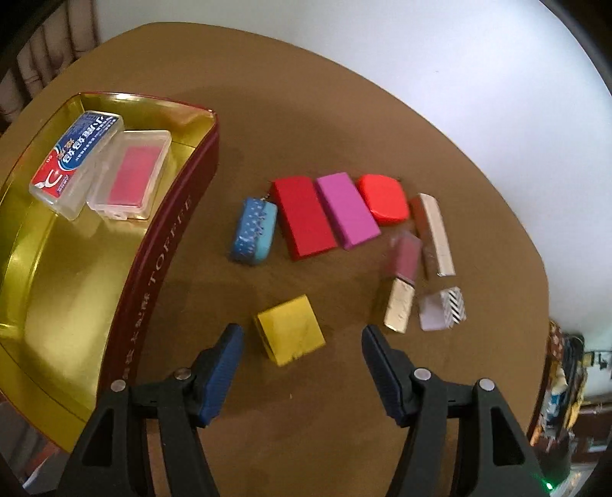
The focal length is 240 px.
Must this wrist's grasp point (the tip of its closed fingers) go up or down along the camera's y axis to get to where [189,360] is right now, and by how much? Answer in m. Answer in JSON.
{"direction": "down", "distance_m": 0.032}

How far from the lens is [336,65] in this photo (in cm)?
27.5

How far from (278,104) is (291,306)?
0.21m

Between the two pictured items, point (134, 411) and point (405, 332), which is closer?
point (134, 411)

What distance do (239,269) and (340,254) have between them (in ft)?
0.26

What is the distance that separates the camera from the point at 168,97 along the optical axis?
0.583 feet

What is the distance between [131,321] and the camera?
10.2 cm

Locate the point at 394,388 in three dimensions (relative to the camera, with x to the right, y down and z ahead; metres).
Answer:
(0.031, 0.044, 0.069)

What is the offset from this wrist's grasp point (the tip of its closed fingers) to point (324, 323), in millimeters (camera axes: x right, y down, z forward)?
(15, 10, 38)

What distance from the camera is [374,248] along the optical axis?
0.649 ft

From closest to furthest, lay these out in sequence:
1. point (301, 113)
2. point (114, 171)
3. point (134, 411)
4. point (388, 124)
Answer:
point (134, 411), point (114, 171), point (301, 113), point (388, 124)

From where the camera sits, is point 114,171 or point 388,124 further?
point 388,124

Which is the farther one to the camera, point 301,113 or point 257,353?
point 301,113

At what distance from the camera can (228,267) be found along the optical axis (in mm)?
159

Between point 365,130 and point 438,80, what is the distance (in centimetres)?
18.0

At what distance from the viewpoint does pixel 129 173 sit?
0.13 m

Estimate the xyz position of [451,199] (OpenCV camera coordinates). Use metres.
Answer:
(0.191, -0.081, 0.256)

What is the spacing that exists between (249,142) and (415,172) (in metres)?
0.19

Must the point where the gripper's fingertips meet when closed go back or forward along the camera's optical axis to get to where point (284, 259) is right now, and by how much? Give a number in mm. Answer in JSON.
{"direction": "forward", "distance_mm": 42}

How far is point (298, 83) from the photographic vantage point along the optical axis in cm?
23.3

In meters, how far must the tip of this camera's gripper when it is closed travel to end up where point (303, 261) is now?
0.06

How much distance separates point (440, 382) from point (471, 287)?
221 mm

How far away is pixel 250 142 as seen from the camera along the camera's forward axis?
0.19 metres

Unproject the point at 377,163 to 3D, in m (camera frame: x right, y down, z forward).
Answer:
(0.077, -0.105, 0.228)

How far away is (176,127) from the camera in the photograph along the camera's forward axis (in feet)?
0.47

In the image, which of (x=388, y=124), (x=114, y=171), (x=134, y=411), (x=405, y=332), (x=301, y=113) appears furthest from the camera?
(x=388, y=124)

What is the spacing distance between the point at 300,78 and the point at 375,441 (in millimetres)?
409
